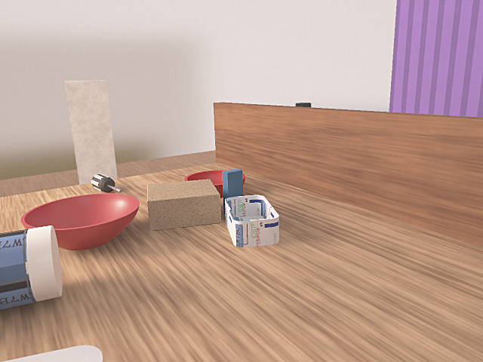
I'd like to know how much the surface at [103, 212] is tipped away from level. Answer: about 46 degrees
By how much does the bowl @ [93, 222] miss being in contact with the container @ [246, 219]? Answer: about 8.9 centimeters
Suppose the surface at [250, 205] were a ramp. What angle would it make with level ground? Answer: about 90 degrees
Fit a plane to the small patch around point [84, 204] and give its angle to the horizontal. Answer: about 58 degrees
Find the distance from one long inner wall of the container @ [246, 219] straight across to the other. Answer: about 4.0 centimeters
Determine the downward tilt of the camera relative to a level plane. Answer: about 15 degrees
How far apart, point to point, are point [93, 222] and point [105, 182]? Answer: about 13.5 centimeters
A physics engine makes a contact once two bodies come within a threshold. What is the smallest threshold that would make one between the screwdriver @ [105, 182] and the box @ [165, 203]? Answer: about 7.2 centimeters
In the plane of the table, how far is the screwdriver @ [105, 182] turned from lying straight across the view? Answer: about 49 degrees
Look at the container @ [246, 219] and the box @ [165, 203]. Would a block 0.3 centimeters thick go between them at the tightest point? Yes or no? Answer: yes
